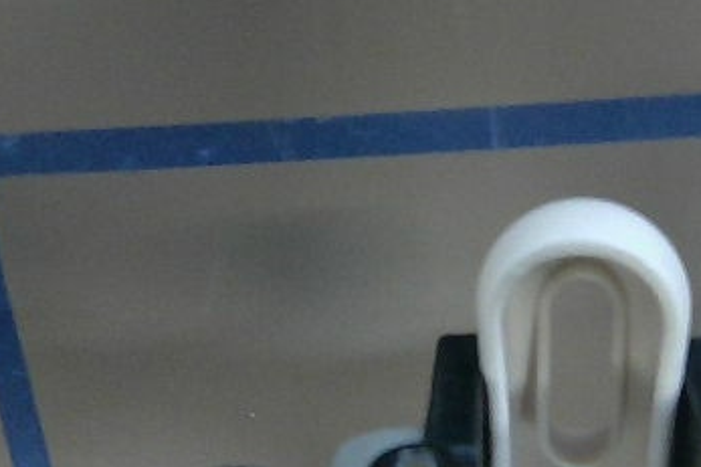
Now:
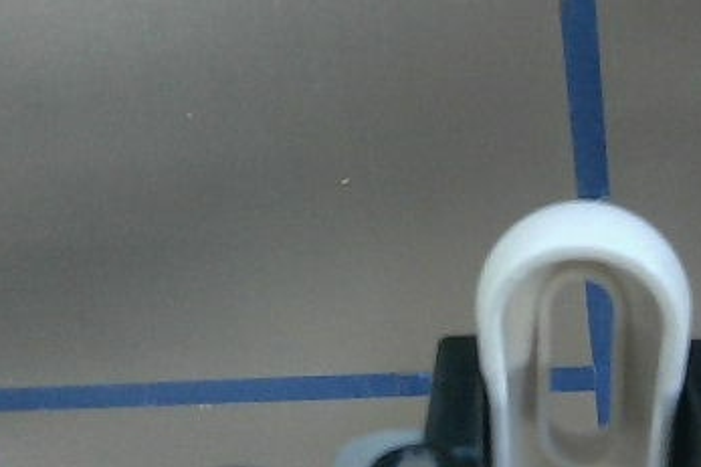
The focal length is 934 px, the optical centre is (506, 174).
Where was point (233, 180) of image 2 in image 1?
out of view
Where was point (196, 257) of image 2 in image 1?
out of view
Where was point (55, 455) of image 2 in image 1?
out of view
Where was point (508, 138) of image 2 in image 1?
out of view
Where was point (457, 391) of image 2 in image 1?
on the gripper
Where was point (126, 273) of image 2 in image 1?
out of view
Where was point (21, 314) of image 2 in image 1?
out of view
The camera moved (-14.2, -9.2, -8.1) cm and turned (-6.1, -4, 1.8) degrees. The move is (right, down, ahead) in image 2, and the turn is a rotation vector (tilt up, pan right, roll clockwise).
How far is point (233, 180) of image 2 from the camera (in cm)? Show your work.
In image 1: out of view, so can't triangulate
Depth ≈ 28.4 cm
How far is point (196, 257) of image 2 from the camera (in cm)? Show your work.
In image 1: out of view, so can't triangulate
Depth ≈ 29.6 cm
